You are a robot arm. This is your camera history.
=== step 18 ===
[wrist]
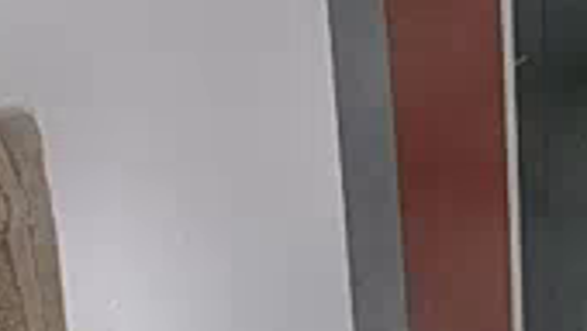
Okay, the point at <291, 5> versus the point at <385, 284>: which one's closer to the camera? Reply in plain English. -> Of the point at <291, 5> and the point at <385, 284>, the lower depth value goes to the point at <291, 5>.
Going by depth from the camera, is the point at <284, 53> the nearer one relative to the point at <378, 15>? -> Yes.
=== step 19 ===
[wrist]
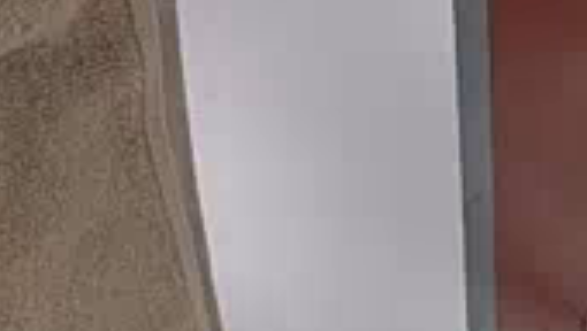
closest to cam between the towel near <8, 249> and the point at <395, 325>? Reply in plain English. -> Weighing the towel near <8, 249> against the point at <395, 325> for camera distance, the nearer is the towel near <8, 249>.
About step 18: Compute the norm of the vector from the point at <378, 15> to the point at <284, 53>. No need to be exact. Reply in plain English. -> The actual distance between the point at <378, 15> and the point at <284, 53> is close to 1.8 metres.
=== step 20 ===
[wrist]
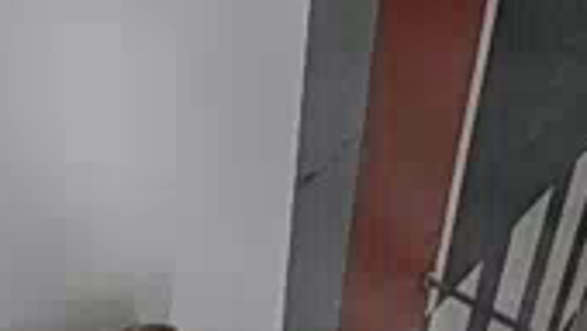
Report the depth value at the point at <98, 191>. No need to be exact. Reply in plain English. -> Seen from the camera, the point at <98, 191> lies at a depth of 0.4 metres.
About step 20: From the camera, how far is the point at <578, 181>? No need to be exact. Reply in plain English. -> The camera sees the point at <578, 181> at a depth of 5.6 metres.
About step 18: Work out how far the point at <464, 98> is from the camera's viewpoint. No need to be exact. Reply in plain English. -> The point at <464, 98> has a depth from the camera of 2.7 metres.
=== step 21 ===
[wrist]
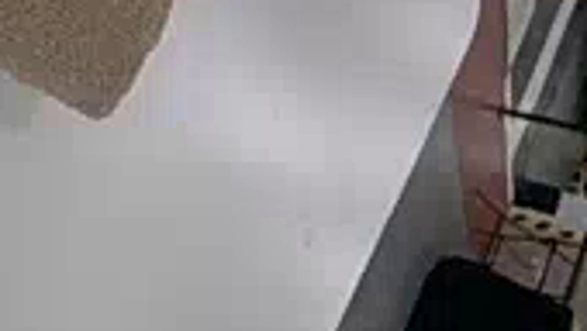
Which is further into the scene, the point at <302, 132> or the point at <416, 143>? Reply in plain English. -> Of the point at <302, 132> and the point at <416, 143>, the one with the larger depth is the point at <416, 143>.
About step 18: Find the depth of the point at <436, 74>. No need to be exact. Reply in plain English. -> In camera coordinates, the point at <436, 74> has a depth of 2.5 metres.
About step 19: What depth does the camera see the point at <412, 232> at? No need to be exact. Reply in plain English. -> The camera sees the point at <412, 232> at a depth of 0.4 metres.
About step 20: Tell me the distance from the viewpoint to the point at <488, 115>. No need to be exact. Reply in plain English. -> Seen from the camera, the point at <488, 115> lies at a depth of 3.6 metres.
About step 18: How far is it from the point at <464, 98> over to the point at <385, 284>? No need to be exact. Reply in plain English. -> The vector from the point at <464, 98> to the point at <385, 284> has a length of 0.7 metres.
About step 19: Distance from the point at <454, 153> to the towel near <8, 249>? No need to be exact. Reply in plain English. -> The 3D distance between the towel near <8, 249> and the point at <454, 153> comes to 0.3 metres.
